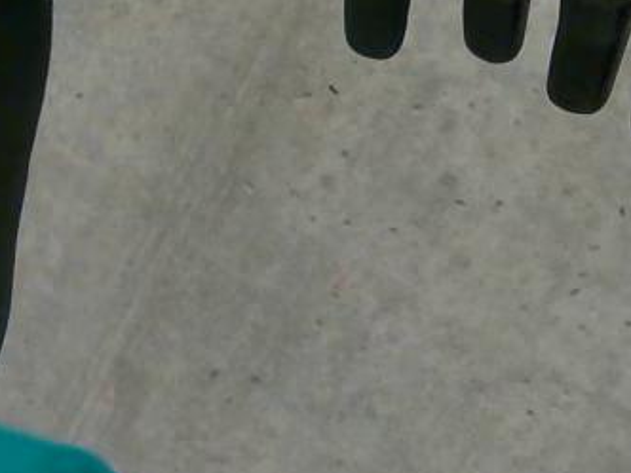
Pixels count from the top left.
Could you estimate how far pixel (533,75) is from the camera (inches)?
24.8 inches.
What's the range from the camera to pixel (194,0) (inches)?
27.5 inches.
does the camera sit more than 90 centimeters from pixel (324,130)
No.
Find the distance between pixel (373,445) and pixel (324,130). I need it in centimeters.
27.8 centimeters.
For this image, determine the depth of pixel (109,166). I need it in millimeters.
708 millimeters.
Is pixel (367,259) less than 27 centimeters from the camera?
No.
